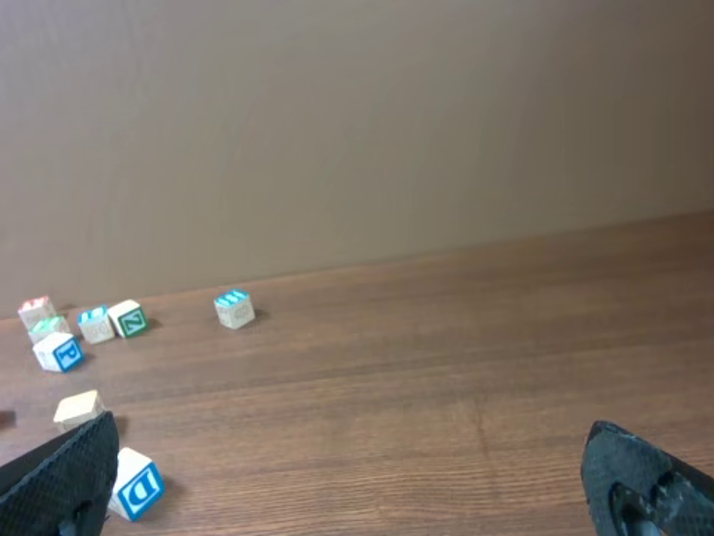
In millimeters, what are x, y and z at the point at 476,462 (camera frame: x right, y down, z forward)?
(79, 128, 319)

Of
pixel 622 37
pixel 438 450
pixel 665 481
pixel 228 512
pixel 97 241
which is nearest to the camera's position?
pixel 665 481

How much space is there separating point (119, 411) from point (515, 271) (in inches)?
16.83

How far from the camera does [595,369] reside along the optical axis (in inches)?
15.05

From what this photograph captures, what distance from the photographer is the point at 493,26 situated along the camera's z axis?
0.525m

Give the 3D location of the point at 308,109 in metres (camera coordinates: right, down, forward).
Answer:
(-0.056, -0.183, 0.556)

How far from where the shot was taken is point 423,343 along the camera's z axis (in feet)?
1.479

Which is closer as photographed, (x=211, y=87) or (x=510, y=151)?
(x=211, y=87)

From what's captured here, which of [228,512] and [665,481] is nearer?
[665,481]

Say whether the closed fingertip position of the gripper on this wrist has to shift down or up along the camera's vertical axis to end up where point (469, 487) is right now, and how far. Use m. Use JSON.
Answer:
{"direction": "down", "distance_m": 0.103}

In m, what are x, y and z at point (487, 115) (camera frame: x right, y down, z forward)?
(0.152, -0.178, 0.565)

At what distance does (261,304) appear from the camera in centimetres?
56.8

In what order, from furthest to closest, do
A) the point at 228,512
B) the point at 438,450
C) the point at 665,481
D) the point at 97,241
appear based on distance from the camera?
the point at 97,241
the point at 438,450
the point at 228,512
the point at 665,481

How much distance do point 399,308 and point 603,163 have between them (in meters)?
0.319

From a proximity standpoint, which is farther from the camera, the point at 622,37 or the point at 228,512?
the point at 622,37

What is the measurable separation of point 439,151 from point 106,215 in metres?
0.421

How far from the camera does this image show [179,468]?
35.2 cm

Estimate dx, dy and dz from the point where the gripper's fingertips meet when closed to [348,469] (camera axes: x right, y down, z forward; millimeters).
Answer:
(-4, 103, 233)

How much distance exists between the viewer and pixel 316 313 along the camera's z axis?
0.530m

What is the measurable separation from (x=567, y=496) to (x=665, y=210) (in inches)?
18.89

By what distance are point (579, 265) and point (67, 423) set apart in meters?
0.523

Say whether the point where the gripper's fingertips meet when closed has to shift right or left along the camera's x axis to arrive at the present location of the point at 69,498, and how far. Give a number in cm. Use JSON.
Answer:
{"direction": "left", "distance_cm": 4.6}

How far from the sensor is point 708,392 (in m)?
0.344

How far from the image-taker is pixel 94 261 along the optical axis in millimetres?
626

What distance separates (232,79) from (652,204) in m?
0.540

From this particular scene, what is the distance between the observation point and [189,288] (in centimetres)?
64.6

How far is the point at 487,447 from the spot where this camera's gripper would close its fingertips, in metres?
0.265
